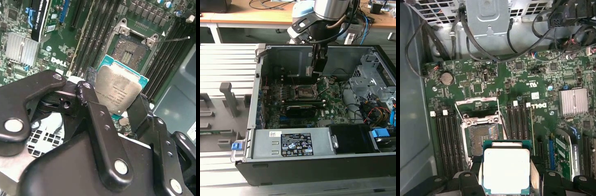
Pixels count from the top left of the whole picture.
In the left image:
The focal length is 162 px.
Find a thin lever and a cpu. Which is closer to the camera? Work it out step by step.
Thin lever: at (174, 39), depth ≈ 25.6 cm
Cpu: at (119, 91), depth ≈ 14.5 cm
Compare the depths: 14.5 < 25.6
Closer to the camera: cpu
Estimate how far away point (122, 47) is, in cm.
25.9
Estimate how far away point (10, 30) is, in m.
0.246
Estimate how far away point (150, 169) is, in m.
0.077
